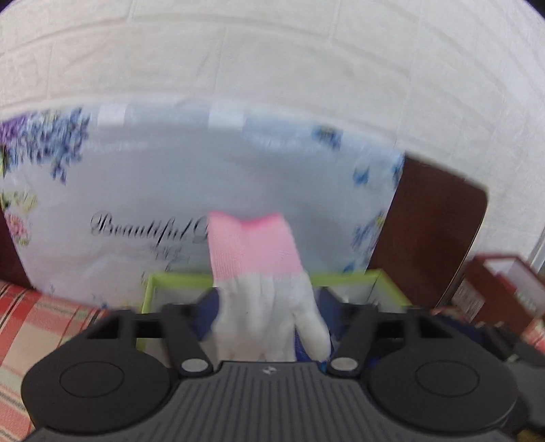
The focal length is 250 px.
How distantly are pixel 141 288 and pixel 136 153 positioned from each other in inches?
6.49

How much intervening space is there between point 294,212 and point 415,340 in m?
0.19

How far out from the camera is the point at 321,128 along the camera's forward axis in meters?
0.22

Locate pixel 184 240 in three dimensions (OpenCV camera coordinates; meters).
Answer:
(-0.087, 0.010, 0.248)

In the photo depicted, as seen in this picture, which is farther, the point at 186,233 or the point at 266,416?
the point at 186,233

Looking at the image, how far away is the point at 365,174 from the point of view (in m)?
0.24

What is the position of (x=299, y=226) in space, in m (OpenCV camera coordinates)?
(0.031, -0.004, 0.259)

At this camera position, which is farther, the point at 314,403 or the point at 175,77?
the point at 175,77

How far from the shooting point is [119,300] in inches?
11.15

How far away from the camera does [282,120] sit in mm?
210

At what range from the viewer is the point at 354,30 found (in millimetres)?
182

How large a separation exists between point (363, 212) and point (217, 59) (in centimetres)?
21.5

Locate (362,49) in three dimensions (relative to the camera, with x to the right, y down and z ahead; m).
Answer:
(0.094, -0.182, 0.193)

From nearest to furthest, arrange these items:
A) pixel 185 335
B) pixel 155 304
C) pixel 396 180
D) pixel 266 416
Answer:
pixel 266 416, pixel 185 335, pixel 155 304, pixel 396 180

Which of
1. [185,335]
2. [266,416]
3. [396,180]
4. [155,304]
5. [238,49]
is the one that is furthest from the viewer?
[396,180]

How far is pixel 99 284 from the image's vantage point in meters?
0.27

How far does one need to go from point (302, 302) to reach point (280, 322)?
0.02 metres

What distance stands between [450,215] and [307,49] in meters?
0.28

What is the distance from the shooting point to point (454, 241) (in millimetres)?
311

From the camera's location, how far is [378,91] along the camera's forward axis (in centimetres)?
21.9

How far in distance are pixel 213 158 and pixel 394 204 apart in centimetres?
20.2

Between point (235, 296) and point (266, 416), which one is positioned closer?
point (266, 416)

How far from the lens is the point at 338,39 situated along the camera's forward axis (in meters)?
0.19
